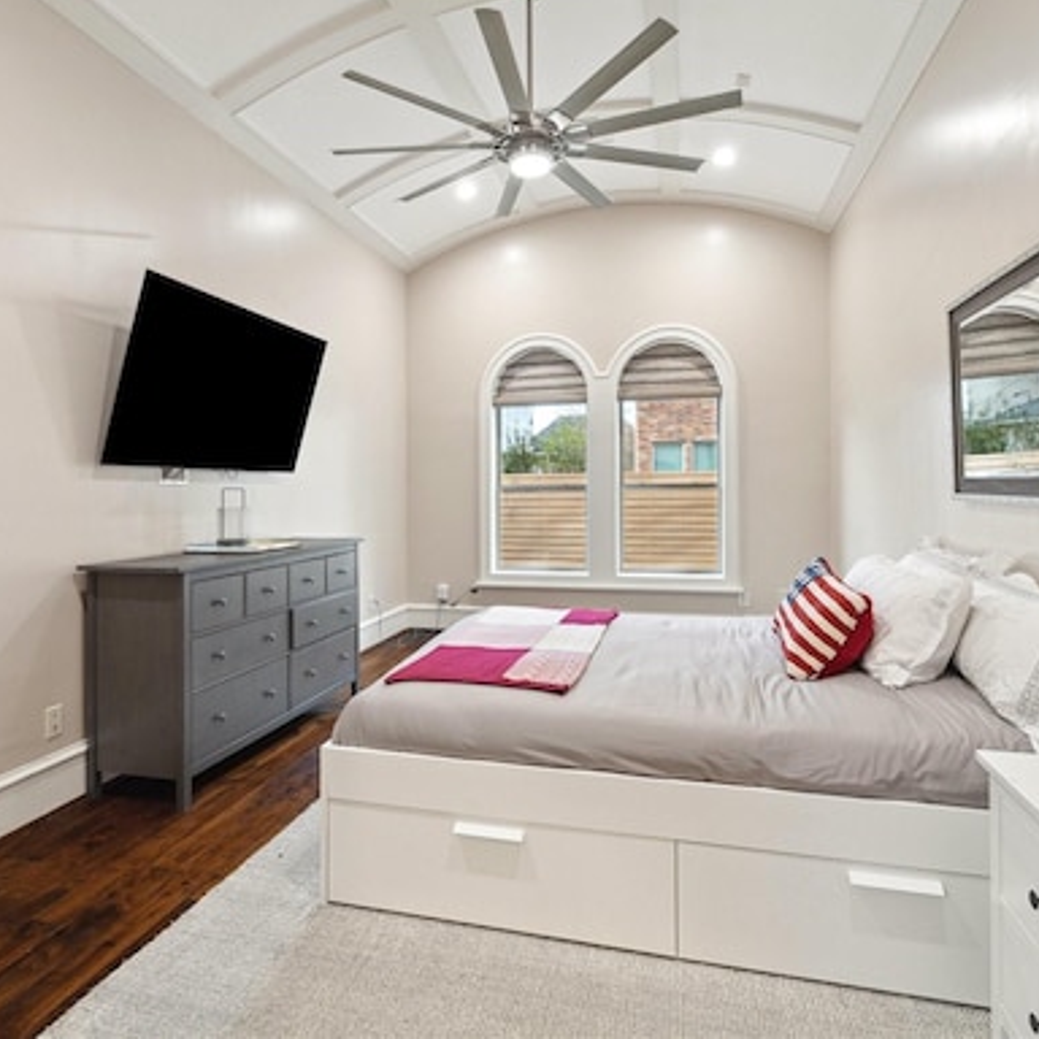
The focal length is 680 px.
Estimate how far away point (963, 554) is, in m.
2.400
